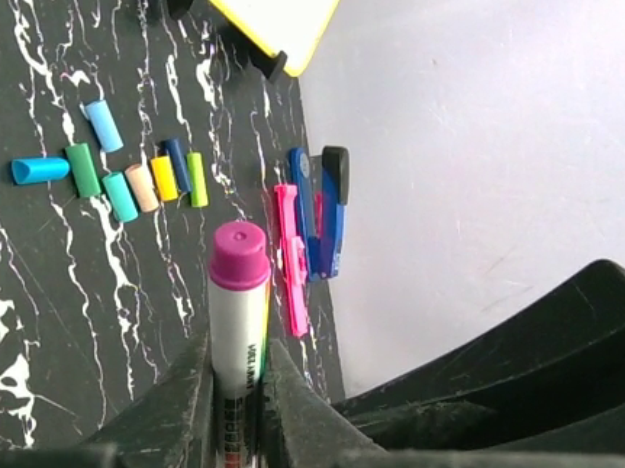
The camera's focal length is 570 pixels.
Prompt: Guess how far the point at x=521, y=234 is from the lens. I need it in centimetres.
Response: About 68.5 centimetres

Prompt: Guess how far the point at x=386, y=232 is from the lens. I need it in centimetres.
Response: About 72.9 centimetres

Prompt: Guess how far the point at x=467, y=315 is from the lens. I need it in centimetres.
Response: About 71.3 centimetres

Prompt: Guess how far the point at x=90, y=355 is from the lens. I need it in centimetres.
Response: About 31.2 centimetres

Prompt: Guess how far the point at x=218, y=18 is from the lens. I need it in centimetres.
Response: About 52.1 centimetres

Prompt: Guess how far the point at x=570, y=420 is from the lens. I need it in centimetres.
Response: About 16.1 centimetres

